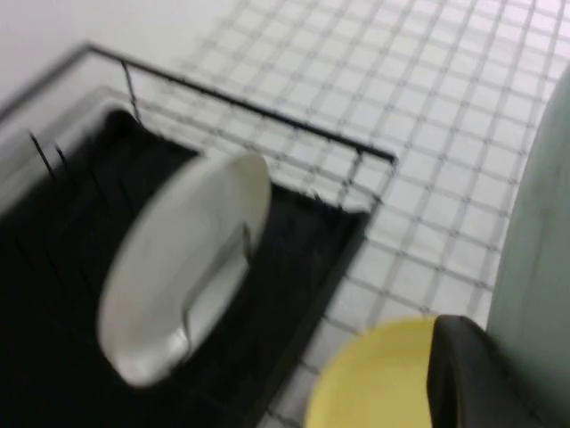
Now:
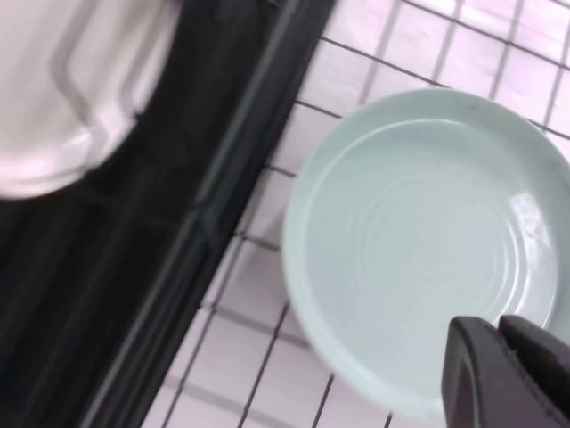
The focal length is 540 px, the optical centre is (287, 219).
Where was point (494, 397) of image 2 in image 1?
on the gripper
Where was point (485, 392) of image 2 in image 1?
on the gripper
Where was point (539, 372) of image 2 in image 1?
on the gripper
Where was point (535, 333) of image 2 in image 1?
on the gripper
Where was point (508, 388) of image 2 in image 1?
on the gripper
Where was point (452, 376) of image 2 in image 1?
on the gripper
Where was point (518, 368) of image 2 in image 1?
on the gripper
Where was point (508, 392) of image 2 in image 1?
on the gripper
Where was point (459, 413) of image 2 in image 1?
on the gripper
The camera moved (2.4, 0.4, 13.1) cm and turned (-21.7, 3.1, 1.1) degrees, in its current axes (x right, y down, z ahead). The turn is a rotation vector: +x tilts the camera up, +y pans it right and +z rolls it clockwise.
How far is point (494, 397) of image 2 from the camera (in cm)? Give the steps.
Same point in image 1: it moves with the camera, so can't triangulate
Depth ≈ 8.3 cm
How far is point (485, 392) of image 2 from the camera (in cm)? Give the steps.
Same point in image 1: it moves with the camera, so can't triangulate
Depth ≈ 8.4 cm
